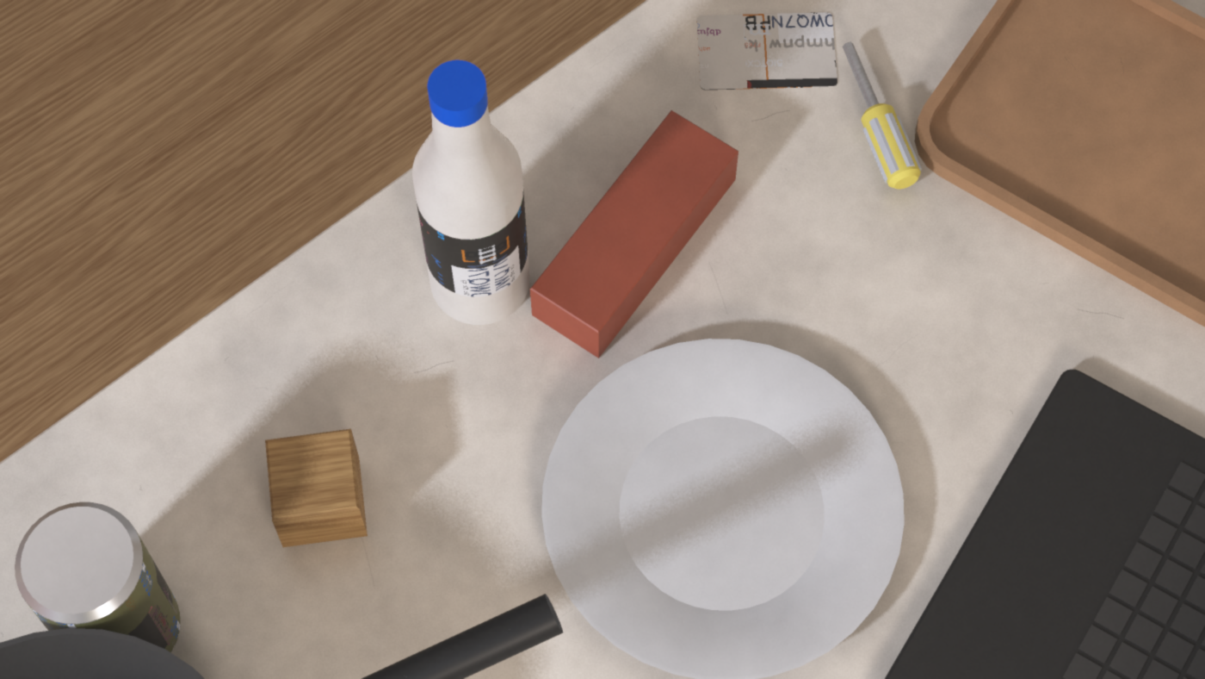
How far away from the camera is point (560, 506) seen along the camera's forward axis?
1298 mm

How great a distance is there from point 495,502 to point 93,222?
3.215ft

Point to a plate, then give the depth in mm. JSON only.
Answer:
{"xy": [722, 509], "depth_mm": 1308}

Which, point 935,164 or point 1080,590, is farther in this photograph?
point 935,164

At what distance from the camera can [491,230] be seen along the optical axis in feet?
4.11

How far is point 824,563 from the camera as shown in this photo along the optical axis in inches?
50.86

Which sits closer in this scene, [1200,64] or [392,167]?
[1200,64]

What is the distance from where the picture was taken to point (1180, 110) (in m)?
1.41

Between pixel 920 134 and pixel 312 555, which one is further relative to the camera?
pixel 920 134

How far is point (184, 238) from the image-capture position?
2.17 m

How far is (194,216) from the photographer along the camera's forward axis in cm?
217.6

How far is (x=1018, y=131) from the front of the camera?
140.9 cm

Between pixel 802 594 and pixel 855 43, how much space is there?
0.37 meters

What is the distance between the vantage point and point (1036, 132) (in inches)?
55.45

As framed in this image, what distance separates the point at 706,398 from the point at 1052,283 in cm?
22.4

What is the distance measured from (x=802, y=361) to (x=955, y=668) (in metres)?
0.20

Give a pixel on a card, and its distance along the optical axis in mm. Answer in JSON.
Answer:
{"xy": [766, 51], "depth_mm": 1435}

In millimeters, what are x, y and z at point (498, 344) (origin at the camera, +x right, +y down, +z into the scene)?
(-62, 3, 1355)

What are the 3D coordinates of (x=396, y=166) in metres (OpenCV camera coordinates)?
(-0.199, -0.167, 2.197)
